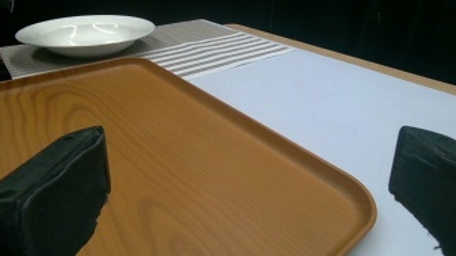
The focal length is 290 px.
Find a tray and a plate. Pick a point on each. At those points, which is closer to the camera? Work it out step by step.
Tray: at (141, 137), depth ≈ 26.8 cm
Plate: at (83, 31), depth ≈ 53.8 cm
Depths: 26.8 < 53.8
Answer: tray
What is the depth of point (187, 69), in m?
0.42
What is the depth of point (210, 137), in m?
0.27
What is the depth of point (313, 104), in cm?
33.9
